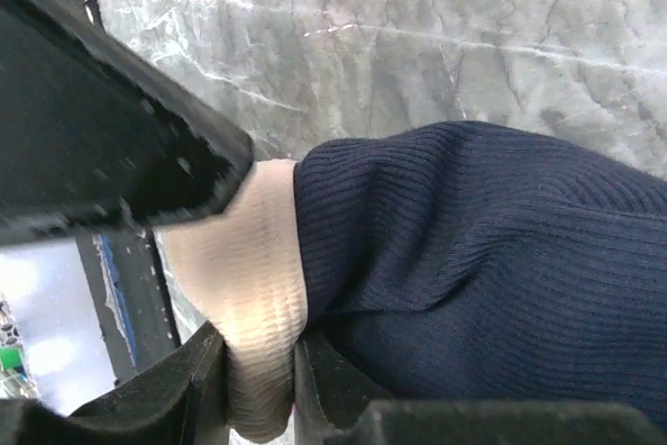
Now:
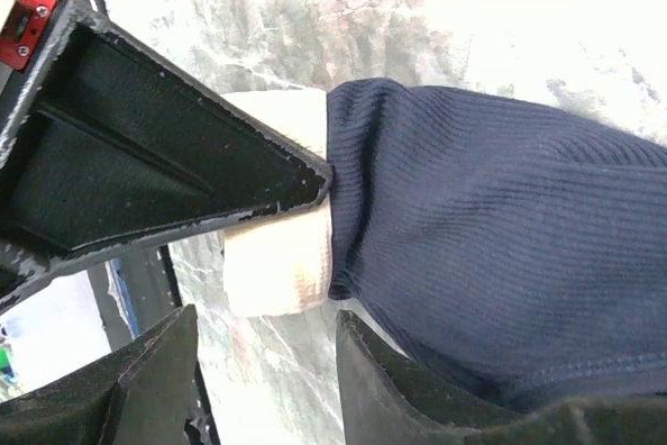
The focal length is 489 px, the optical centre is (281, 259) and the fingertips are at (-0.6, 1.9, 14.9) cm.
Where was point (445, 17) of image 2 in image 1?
[433, 38]
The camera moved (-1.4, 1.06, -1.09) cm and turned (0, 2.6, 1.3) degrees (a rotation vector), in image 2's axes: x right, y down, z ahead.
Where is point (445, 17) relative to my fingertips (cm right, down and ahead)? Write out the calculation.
In image 1: (433, 38)
Lens distortion: small
Corrected for the turn = (433, 38) rotated by (0, -2.6, -1.3) degrees = (404, 38)
Disparity in x = 404 − 445 = -41 px
Pixels from centre = 404 − 281 = 123 px
Depth = (focal length × move right − pixels from centre × move ahead) ÷ disparity = (489 × (-1.4) − 123 × (-1.09)) ÷ (-41) = (-684.6 − (-134.07)) ÷ (-41) = -550.53 ÷ (-41) = 13.4 cm
Right of the camera = (x − centre x) × depth ÷ focal length = (445 − 281) × 13.4 ÷ 489 = 4.5 cm
Down from the camera = (y − centre y) × depth ÷ focal length = (17 − 259) × 13.4 ÷ 489 = -6.6 cm
From the fingertips = (right, down, depth) − fingertips = (4.5, -6.6, 13.4) − (-0.6, 1.9, 14.9) = (5.1, -8.5, -1.5) cm
Between the fingers? no
